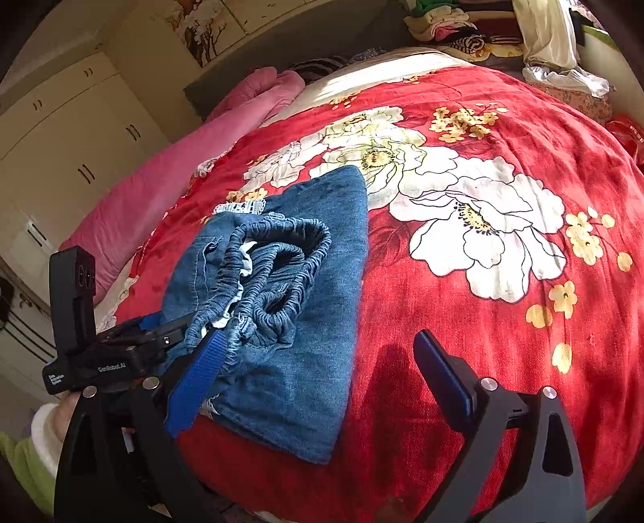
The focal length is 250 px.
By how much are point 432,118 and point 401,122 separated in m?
0.048

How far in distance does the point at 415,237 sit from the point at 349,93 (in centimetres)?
62.6

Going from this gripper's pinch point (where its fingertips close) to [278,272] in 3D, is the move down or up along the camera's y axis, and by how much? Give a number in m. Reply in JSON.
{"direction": "up", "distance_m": 0.031}

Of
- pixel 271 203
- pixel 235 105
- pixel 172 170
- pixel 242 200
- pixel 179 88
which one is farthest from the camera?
pixel 179 88

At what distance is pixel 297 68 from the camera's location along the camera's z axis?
1315 millimetres

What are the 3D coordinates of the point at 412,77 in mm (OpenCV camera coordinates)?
(226, -456, 441)

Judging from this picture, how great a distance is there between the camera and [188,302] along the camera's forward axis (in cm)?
17.7

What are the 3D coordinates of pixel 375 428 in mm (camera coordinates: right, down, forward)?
(29, 85, 106)

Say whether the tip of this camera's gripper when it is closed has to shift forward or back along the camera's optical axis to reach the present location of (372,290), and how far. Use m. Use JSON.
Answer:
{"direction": "forward", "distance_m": 0.030}

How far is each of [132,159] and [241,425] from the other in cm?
296.7

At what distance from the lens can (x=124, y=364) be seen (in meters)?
0.114

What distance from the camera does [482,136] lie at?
0.202 meters

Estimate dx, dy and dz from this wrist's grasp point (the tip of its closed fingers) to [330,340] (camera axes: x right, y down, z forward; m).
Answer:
(0.005, 0.007, 0.009)

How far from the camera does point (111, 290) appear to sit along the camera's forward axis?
557 mm

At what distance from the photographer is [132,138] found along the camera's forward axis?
1.895 metres

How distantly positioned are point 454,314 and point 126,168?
2.951 meters

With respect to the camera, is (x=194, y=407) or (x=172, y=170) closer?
(x=194, y=407)

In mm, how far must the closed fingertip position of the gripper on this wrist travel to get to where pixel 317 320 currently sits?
23

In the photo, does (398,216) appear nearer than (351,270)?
No

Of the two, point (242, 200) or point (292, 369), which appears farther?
point (242, 200)

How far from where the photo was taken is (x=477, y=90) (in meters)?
0.272

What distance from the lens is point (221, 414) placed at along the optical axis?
0.453 ft

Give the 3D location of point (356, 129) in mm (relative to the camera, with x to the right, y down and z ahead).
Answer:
(55, -208, 337)

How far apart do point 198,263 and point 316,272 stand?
0.101 m

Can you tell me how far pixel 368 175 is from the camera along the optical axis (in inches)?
9.62

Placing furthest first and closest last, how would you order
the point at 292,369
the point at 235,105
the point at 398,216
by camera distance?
1. the point at 235,105
2. the point at 398,216
3. the point at 292,369

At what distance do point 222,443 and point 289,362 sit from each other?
0.093 m
